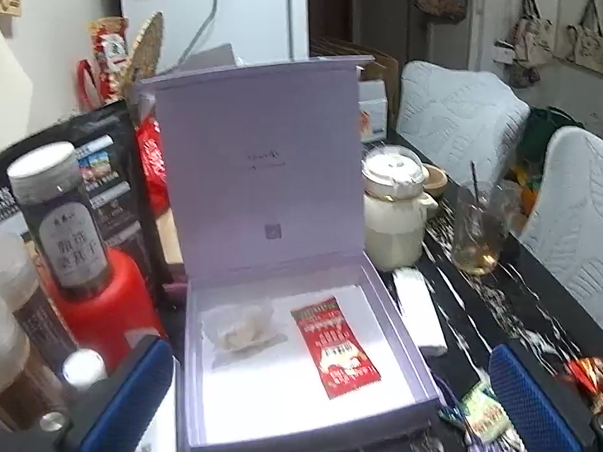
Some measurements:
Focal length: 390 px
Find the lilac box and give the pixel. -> x=411, y=357
